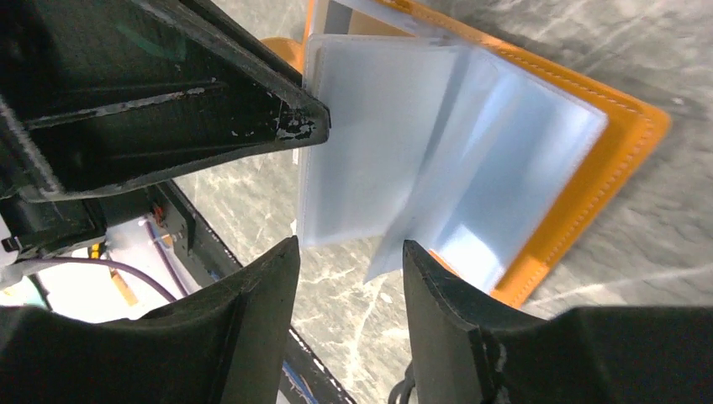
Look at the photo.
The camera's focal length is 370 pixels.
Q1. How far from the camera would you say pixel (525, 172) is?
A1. The camera is 13.5 centimeters from pixel (525, 172).

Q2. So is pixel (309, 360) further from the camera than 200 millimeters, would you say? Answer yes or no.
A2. yes

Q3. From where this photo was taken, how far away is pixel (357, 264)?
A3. I'd say 24.0 centimeters.

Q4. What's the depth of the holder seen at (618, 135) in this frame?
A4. Its depth is about 11.3 centimeters.

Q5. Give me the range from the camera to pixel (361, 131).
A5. That's 13.8 centimeters.

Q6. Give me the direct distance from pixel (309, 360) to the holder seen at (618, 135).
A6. Looks like 31.4 centimeters.

